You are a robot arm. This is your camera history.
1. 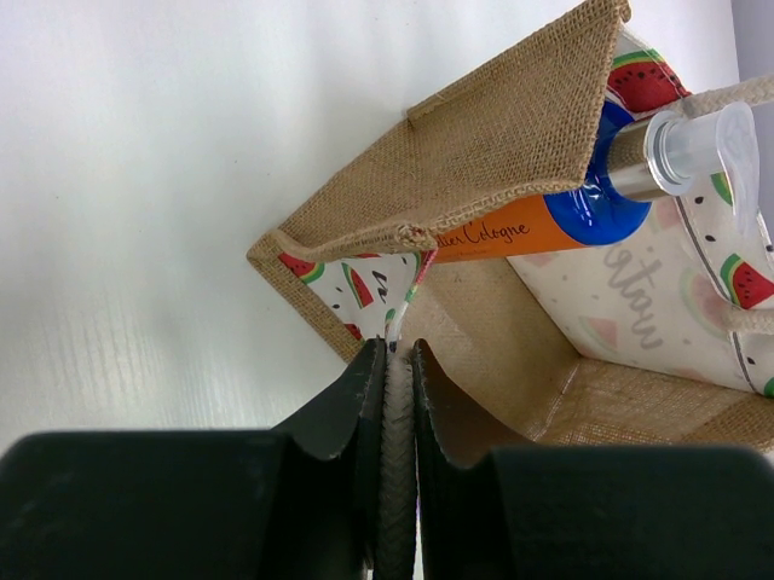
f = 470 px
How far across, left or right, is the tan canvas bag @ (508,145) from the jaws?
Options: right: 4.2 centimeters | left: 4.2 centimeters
right: 4.2 centimeters
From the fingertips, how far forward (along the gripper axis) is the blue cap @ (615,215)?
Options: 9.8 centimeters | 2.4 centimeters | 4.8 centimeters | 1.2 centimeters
4.8 centimeters
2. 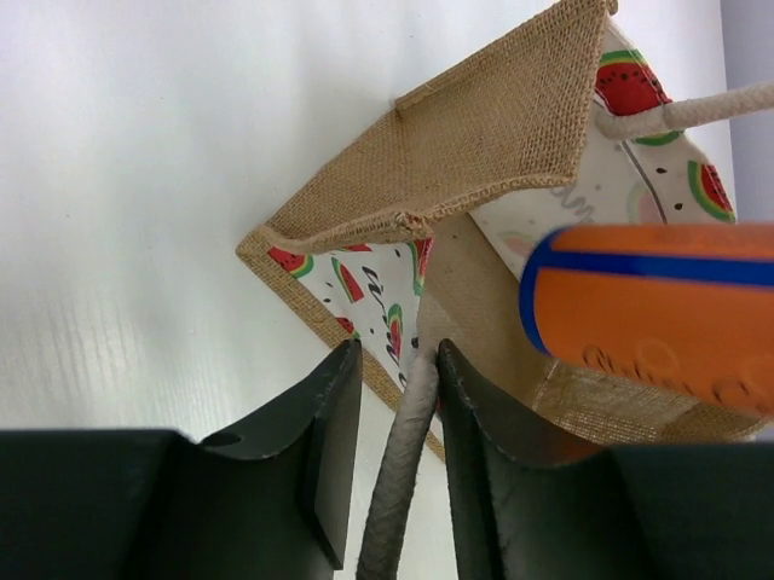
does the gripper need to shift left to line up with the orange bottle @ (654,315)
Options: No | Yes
No
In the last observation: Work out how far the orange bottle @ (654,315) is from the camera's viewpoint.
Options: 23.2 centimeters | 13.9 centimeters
13.9 centimeters
